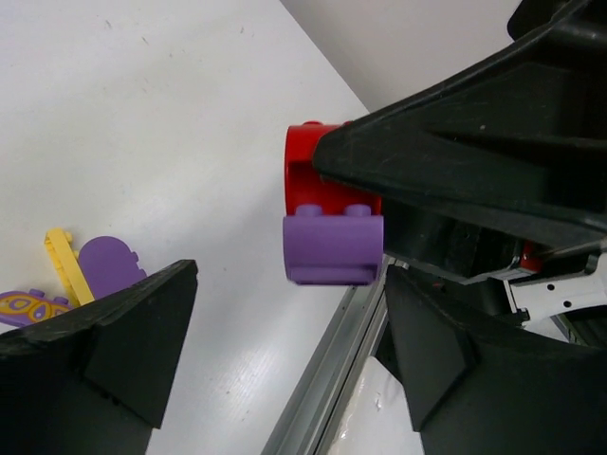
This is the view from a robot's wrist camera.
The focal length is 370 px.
If this picture were projected onto a translucent screen, which side would the small purple lego at (22, 308) be on for someone watching from behind it: right or left?
Answer:
right
If this camera image were flipped horizontally once, which side of the small purple lego at (22, 308) would the purple block at (329, 250) be on: right or left?
Answer:
left
Of the purple block at (329, 250) and the small purple lego at (22, 308), is the purple block at (329, 250) the one that isn't nearer the camera?
Answer:
no
